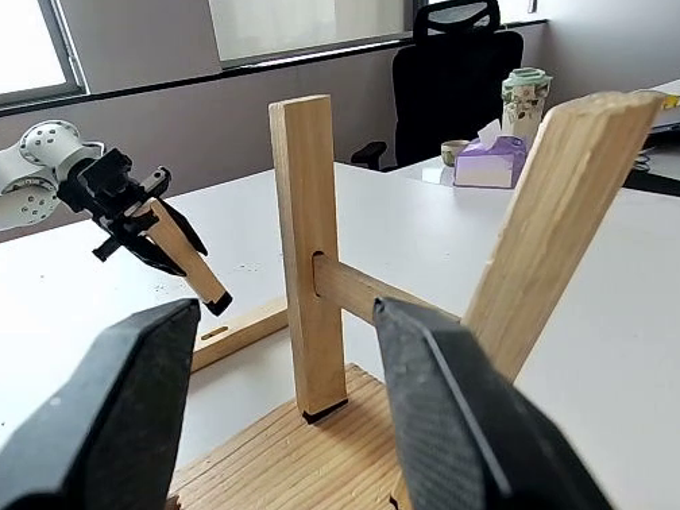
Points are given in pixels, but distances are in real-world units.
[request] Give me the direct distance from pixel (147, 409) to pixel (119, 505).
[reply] 15 mm.
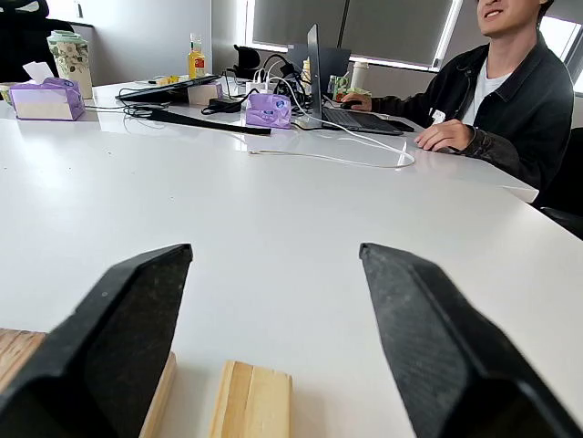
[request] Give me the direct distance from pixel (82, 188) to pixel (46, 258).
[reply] 128 mm.
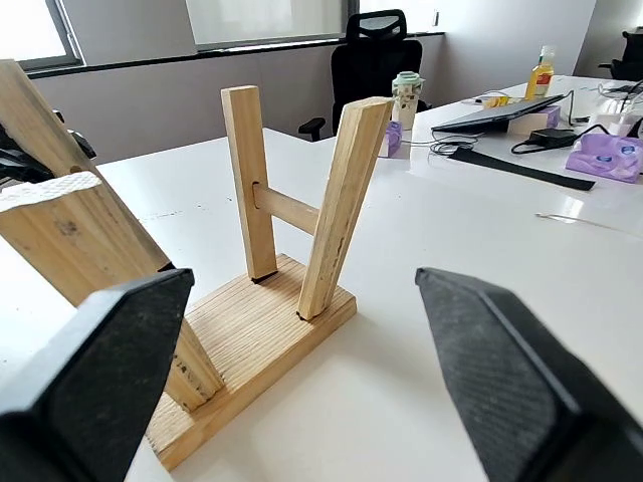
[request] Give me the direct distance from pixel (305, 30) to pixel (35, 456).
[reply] 1954 mm.
